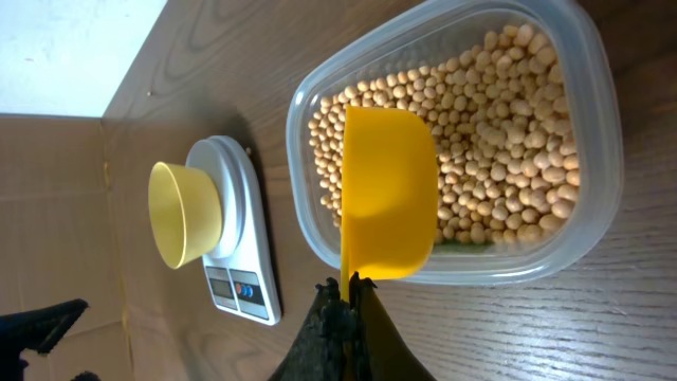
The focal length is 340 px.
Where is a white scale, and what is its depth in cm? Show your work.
Pixel: (238, 270)
Opposite edges: (216, 137), (247, 317)
Size in the image = √((247 − 216)² + (317 − 137)²) = 183 px
Real size ≈ 21.5 cm
Depth = focal length × real size ÷ size in the image = 340 × 21.5 ÷ 183 = 39.9 cm
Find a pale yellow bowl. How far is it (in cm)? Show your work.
Pixel: (184, 204)
Opposite edges: (177, 165), (193, 259)
Size in the image = √((193 − 177)² + (259 − 165)²) = 95 px
Real size ≈ 10.0 cm
Depth = focal length × real size ÷ size in the image = 340 × 10.0 ÷ 95 = 35.8 cm
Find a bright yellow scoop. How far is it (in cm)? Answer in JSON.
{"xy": [388, 197], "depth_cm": 11.1}
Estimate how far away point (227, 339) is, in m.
0.49
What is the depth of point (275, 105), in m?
0.35
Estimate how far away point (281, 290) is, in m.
0.37
